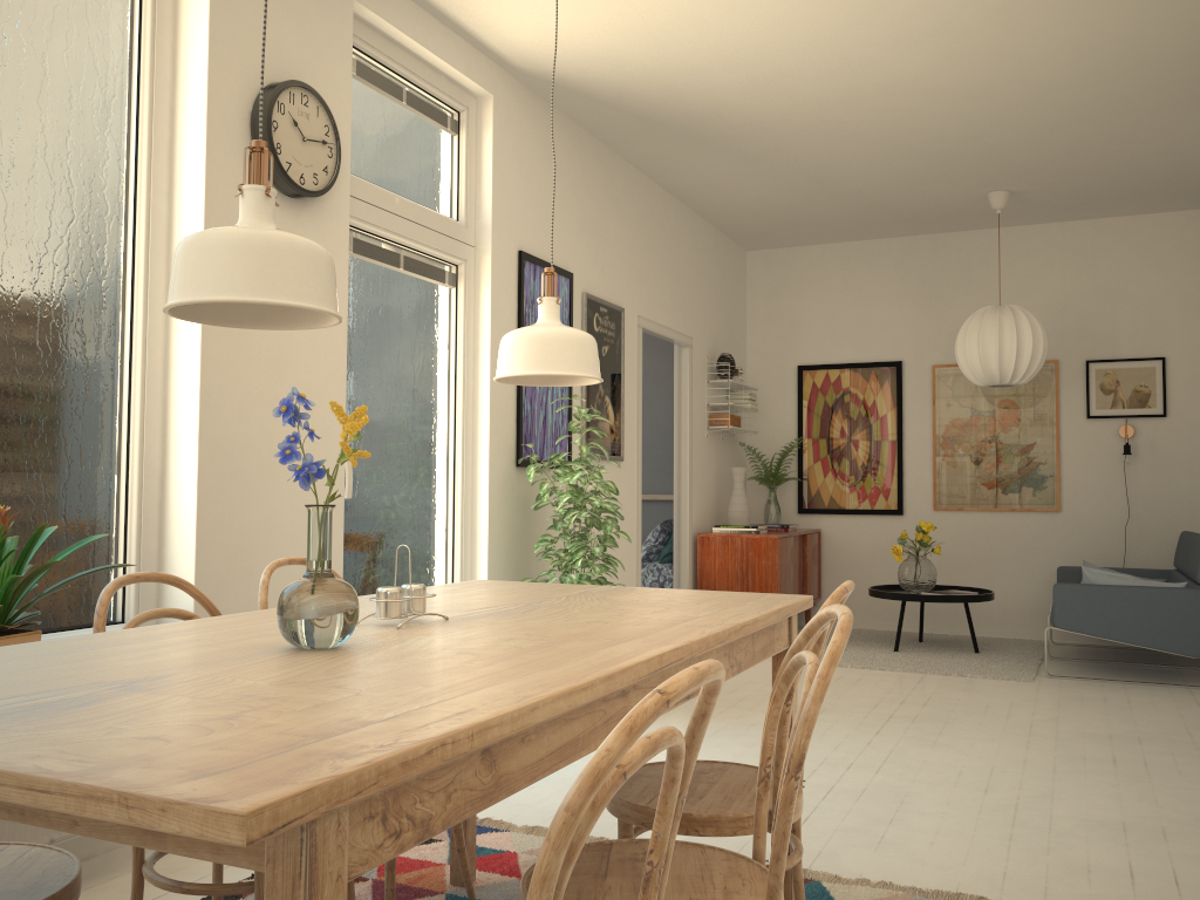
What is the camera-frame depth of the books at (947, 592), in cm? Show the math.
Edges: (922, 592), (977, 592)
Physical span across the view ≈ 34.4 cm
Apparent span = 977 − 922 = 55 px
Focal length ≈ 1040 px
Distance = focal length × physical span / apparent span = 1040 × 34.4 / 55 = 650.5 cm
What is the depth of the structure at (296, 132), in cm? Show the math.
Edges: (296, 80), (305, 196)
Physical span across the view ≈ 38.1 cm
Apparent span = √((305 − 296)² + (196 − 80)²) = 116 px
Distance = focal length × physical span / apparent span = 1040 × 38.1 / 116 = 341.6 cm
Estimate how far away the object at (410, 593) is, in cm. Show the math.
Edges: (359, 620), (448, 620)
Physical span across the view ≈ 15.7 cm
Apparent span = 448 − 359 = 89 px
Distance = focal length × physical span / apparent span = 1040 × 15.7 / 89 = 183.5 cm
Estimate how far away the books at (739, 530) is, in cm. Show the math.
Edges: (713, 530), (767, 530)
Physical span across the view ≈ 36.3 cm
Apparent span = 767 − 713 = 54 px
Distance = focal length × physical span / apparent span = 1040 × 36.3 / 54 = 699.1 cm
